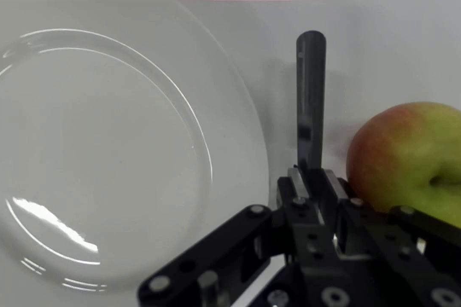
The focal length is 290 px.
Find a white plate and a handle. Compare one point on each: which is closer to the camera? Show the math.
White plate: at (236, 170), depth ~ 19.6 cm
Handle: at (311, 107), depth ~ 16.5 cm
Comparison: 16.5 < 19.6
Answer: handle
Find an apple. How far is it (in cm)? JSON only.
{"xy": [424, 166], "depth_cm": 12.7}
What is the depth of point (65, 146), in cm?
20.2
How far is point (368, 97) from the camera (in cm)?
18.4
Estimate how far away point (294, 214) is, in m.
0.12
